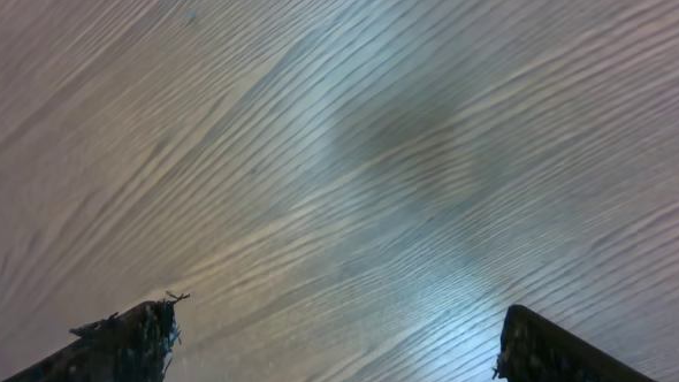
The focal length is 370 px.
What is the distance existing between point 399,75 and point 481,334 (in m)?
0.256

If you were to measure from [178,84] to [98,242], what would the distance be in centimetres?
19.0

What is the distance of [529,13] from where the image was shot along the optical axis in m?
0.291

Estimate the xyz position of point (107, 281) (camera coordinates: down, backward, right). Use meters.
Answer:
(0.097, -0.397, -0.248)

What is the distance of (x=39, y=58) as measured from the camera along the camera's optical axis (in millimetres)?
348

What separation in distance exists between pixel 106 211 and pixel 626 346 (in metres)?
0.522

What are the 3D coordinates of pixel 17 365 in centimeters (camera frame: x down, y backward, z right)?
(20.5, -44.0, -37.9)

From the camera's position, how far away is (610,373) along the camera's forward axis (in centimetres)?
6.1

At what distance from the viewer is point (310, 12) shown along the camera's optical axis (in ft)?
1.018

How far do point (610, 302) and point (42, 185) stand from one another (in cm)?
56.5

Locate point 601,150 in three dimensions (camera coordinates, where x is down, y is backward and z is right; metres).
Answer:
(-0.034, -0.309, 0.219)

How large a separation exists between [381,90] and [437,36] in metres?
0.062

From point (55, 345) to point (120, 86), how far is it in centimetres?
31.1

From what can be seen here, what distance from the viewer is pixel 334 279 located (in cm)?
36.6

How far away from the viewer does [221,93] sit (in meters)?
0.336

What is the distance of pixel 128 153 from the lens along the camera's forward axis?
1.181ft

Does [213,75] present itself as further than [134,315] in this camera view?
Yes

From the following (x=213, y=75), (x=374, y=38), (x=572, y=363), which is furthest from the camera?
(x=213, y=75)

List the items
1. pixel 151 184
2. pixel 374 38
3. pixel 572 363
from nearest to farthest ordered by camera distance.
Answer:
pixel 572 363
pixel 374 38
pixel 151 184

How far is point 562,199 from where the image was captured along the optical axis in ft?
1.058

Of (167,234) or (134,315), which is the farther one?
(167,234)

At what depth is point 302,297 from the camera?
14.75 inches

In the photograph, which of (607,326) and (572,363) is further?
(607,326)
